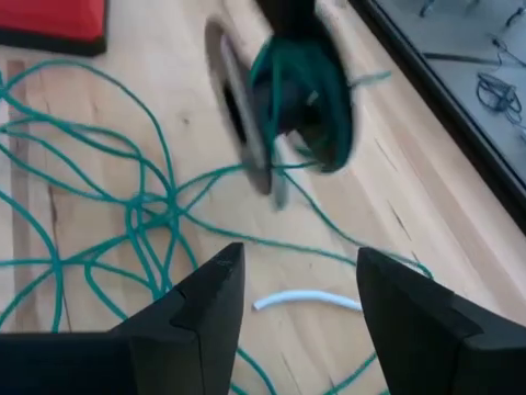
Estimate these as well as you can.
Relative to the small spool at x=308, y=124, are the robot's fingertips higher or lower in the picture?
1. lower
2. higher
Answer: 1
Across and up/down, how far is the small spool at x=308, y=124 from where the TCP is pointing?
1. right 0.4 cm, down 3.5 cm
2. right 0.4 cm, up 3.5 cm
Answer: 2
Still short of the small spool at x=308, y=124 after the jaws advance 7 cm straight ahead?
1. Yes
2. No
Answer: 2
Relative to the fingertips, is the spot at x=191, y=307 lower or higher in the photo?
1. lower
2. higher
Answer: 1
